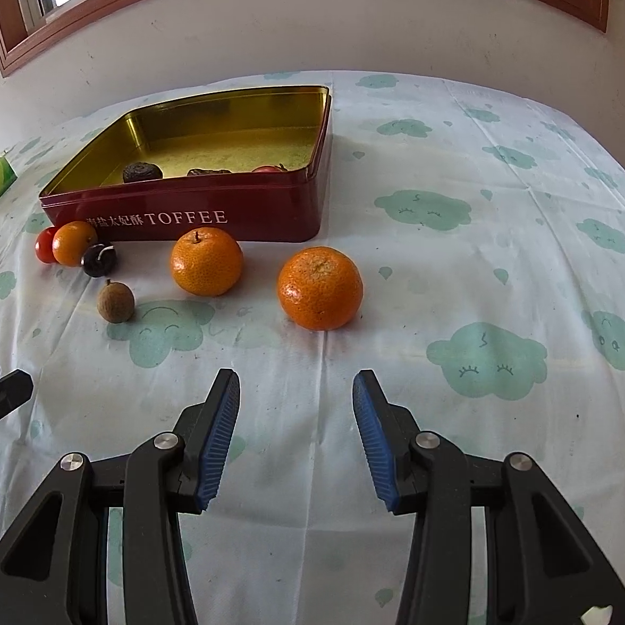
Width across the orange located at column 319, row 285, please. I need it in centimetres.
Approx. 4.1 cm.

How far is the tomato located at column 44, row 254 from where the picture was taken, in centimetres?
Approx. 21.0 cm.

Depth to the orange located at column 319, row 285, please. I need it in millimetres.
Approx. 147 mm.

